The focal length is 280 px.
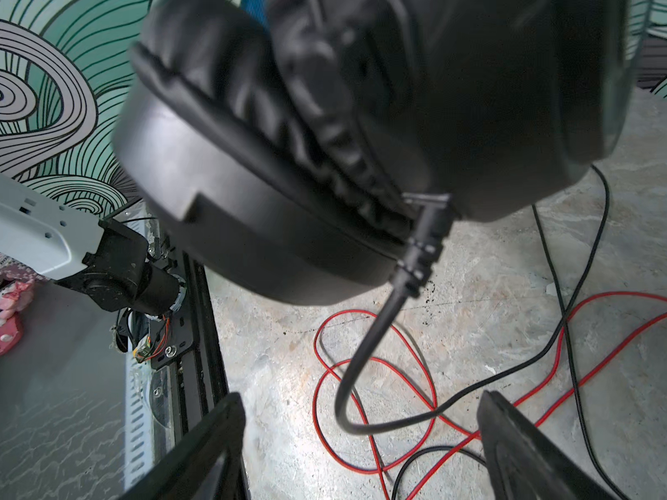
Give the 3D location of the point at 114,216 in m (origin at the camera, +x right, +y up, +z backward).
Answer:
(-0.488, 0.071, -0.686)

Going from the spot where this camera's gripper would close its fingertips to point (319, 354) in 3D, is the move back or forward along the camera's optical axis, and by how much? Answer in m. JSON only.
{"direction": "forward", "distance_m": 0.267}

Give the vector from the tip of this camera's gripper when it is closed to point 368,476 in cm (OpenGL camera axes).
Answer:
(2.8, -16.4, -19.0)

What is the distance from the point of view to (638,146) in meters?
0.33

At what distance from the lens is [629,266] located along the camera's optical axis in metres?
0.28

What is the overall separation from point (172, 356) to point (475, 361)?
0.41 meters

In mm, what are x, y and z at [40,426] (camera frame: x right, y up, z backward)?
(-426, -242, -464)

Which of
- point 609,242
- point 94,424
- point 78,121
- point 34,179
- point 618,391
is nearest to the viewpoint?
point 618,391

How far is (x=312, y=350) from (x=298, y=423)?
0.08 meters

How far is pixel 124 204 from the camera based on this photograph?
0.68 metres

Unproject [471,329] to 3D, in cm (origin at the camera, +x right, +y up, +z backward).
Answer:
(15.9, -8.6, -31.0)

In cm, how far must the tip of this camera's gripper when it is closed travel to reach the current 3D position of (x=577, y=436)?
28.0

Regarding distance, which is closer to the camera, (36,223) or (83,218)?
(36,223)

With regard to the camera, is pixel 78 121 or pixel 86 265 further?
pixel 78 121

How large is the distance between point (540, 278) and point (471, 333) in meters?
0.10

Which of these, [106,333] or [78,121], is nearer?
[106,333]

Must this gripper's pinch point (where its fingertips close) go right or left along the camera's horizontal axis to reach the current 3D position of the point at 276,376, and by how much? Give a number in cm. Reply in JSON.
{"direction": "left", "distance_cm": 7.9}

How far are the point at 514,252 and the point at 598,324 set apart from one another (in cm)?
10.6

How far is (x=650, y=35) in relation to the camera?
1.143 ft

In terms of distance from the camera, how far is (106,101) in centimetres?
54.7

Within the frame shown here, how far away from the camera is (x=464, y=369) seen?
29.5 cm

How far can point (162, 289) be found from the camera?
0.44 meters

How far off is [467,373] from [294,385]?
0.666 ft

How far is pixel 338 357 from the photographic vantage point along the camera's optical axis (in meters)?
0.35

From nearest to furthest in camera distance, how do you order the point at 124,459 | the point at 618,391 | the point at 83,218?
1. the point at 618,391
2. the point at 83,218
3. the point at 124,459

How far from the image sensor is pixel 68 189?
2.046ft

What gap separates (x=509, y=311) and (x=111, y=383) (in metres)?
0.56
